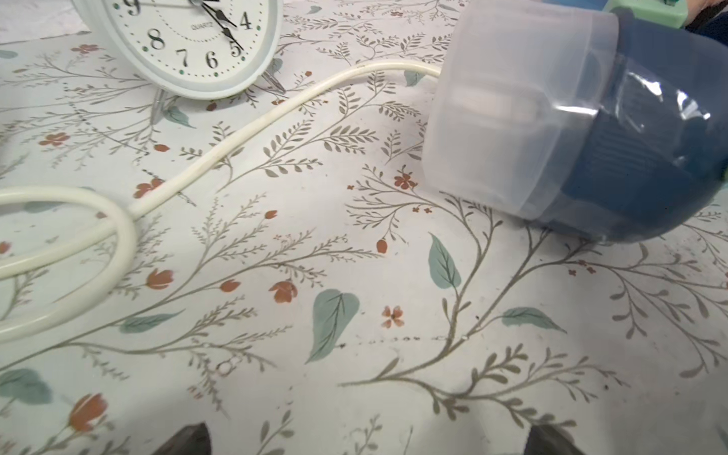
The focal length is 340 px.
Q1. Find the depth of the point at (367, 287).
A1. It's roughly 5.7 in from the lens.

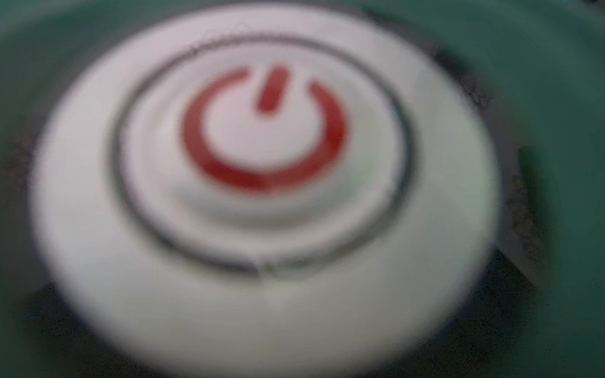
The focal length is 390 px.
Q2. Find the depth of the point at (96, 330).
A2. It's roughly 2.4 in from the lens.

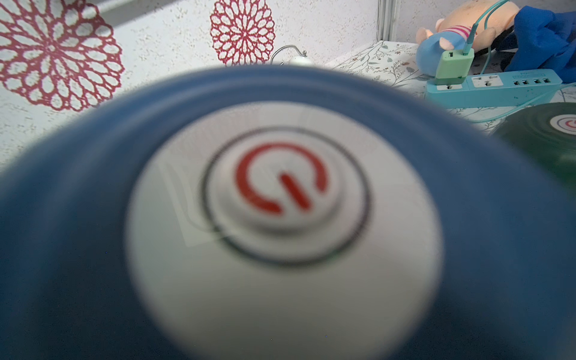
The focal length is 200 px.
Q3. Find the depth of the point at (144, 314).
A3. It's roughly 3.6 in from the lens.

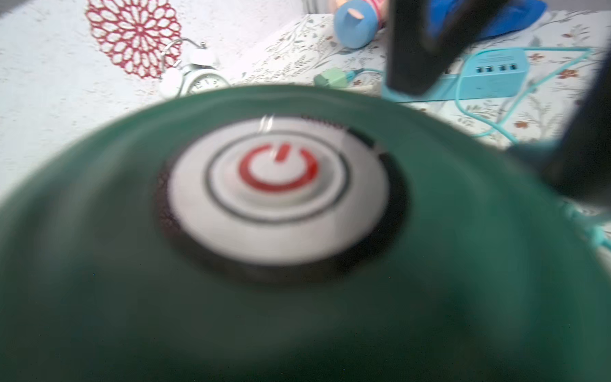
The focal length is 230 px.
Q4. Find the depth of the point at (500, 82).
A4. It's roughly 11.4 in from the lens.

